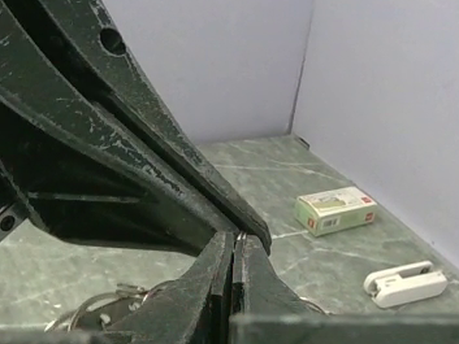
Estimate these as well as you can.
Does the white clip at [398, 286] measure less than 6 centimetres from side to side? Write 1 for yes and 0 for no.
=> 1
How wide does the hand have to open to take the green-white box at [334, 210]?
=> 5.9 centimetres.
Quick question, how long is the green-white box at [334, 210]?
=> 12.1 centimetres.
Estimate the camera's range to the green-white box at [334, 210].
=> 72.0 centimetres.
